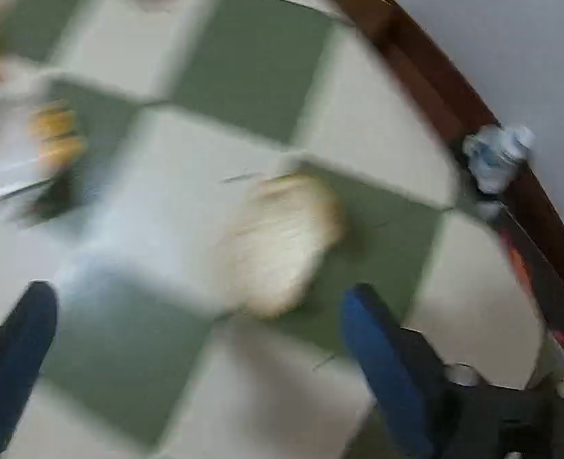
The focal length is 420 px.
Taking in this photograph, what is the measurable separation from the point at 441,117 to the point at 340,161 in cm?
52.2

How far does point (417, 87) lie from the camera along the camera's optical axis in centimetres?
64.4

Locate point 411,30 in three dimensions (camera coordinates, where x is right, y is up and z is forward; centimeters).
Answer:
(22.0, 30.4, 59.8)

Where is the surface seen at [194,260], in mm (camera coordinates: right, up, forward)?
(-40, -15, 190)

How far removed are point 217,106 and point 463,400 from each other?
0.172m

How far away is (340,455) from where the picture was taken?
174mm

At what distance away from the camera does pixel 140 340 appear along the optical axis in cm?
18.5

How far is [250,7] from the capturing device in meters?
0.208

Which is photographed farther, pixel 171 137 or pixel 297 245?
pixel 171 137

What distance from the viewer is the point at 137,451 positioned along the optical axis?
177 millimetres

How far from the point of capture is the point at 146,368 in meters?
0.183

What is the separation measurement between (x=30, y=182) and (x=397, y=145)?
18.5 cm

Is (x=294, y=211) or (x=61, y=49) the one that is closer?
(x=294, y=211)

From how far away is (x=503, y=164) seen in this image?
1.713ft

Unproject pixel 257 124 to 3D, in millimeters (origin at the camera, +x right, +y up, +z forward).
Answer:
(-11, 50, 198)

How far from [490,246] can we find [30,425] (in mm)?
250

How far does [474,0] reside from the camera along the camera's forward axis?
44.1 cm

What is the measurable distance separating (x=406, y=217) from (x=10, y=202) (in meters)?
0.199

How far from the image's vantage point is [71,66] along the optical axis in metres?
0.208

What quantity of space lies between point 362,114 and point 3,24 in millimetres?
245
